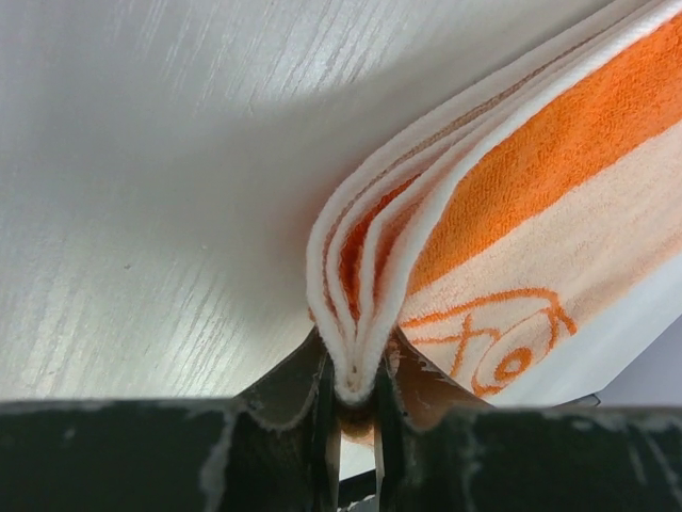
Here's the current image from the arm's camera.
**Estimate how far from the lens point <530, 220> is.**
16.3 cm

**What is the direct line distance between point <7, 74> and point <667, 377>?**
78.9 cm

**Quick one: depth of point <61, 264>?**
9.9 cm

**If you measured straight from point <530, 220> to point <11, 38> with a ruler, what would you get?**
15.1 cm

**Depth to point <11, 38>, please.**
7.1 cm

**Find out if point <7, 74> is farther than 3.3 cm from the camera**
Yes

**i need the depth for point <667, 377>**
63.2 cm

